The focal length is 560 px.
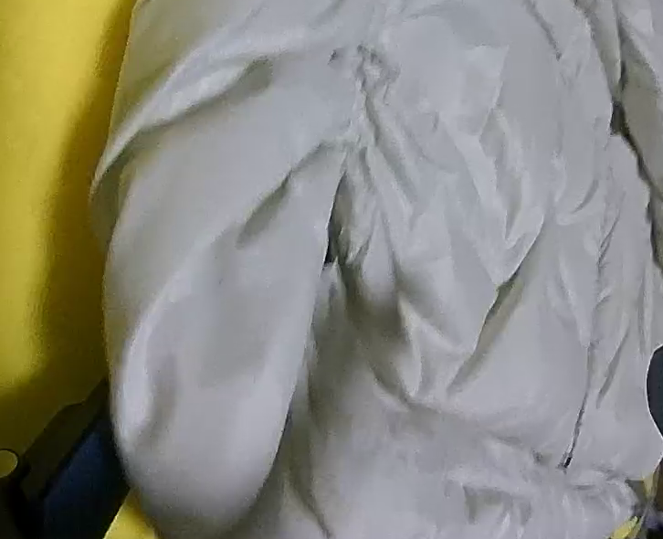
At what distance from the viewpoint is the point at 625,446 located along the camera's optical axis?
35.2 centimetres

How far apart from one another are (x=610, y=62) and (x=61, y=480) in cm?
38.4

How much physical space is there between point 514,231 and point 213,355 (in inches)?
5.52

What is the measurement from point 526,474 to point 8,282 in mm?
212

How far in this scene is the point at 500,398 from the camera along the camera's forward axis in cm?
18.2

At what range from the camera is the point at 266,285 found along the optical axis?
0.107m

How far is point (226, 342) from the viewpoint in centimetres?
10.2

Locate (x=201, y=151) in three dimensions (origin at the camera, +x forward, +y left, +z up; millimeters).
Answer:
(102, 25, 21)

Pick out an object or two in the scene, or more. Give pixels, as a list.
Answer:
- white puffy jacket (388, 152)

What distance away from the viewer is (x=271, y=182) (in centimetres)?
11.1

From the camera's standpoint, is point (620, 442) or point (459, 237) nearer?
point (459, 237)

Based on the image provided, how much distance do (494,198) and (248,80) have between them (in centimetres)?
10.6

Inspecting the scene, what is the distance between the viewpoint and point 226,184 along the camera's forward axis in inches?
4.08

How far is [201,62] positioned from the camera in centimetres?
10.5

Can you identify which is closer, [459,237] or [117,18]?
[117,18]

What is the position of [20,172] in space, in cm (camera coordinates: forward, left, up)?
(9.8, 6.2, 1.6)

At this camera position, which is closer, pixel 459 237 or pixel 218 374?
pixel 218 374

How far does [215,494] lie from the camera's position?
10.2 centimetres
